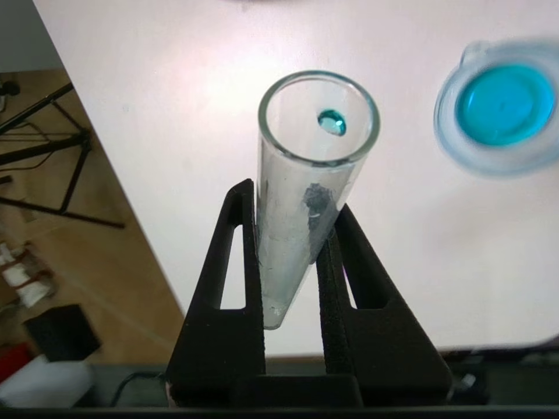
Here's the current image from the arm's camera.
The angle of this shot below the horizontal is 59°.
